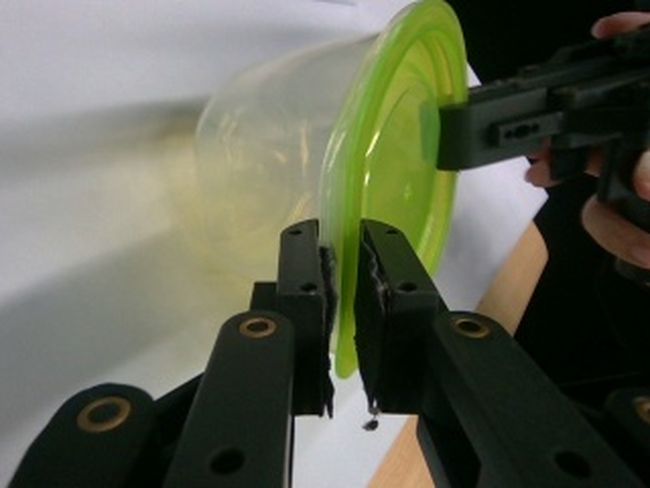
For this photo, is point column 506, row 192 or point column 153, row 393 closer to the camera?
1) point column 153, row 393
2) point column 506, row 192
Answer: 1
For this photo, is point column 80, row 226 or point column 555, row 118 closer to the camera?
1) point column 555, row 118
2) point column 80, row 226
Answer: 2
For this photo, is point column 143, row 293 or point column 494, row 184 closer to the camera?
1) point column 494, row 184
2) point column 143, row 293
Answer: 2
Judge whether point column 498, row 303 lies more than 7 inches away from the camera.
1) Yes
2) No
Answer: 1
